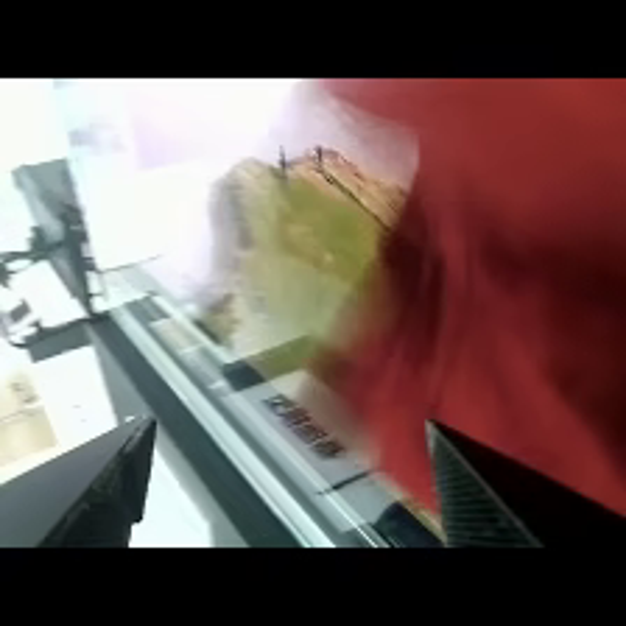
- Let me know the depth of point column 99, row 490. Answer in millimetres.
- Roughly 129mm.
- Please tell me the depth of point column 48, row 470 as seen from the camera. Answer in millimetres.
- Roughly 126mm.
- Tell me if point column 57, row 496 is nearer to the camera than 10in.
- Yes.
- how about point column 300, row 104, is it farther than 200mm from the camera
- Yes.
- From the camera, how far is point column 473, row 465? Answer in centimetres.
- Roughly 14cm.
